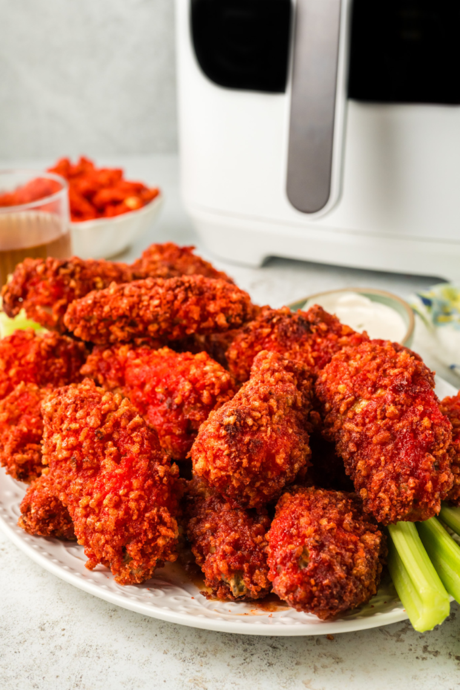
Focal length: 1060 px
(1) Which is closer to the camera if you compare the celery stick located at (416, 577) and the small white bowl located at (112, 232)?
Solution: The celery stick
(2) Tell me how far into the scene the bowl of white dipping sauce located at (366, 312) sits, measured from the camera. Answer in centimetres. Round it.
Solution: About 67 cm
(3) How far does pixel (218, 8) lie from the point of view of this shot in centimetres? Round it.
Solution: About 72 cm
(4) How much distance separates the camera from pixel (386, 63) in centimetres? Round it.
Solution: About 69 cm
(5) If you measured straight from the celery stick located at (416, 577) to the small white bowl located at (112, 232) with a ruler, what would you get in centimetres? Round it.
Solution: About 48 cm
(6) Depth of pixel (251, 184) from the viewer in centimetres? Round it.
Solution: About 78 cm
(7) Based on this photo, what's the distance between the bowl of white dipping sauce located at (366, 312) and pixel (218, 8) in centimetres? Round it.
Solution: About 23 cm
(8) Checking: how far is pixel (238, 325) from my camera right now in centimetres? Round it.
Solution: About 54 cm
